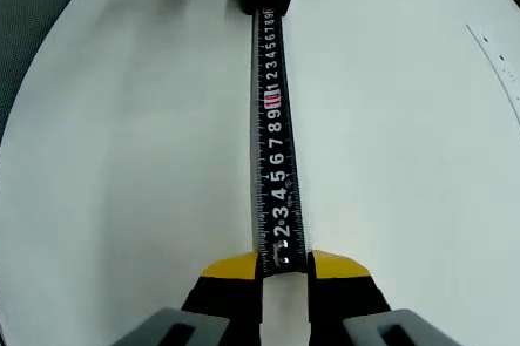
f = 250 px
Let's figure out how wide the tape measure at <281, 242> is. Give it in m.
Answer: 0.023
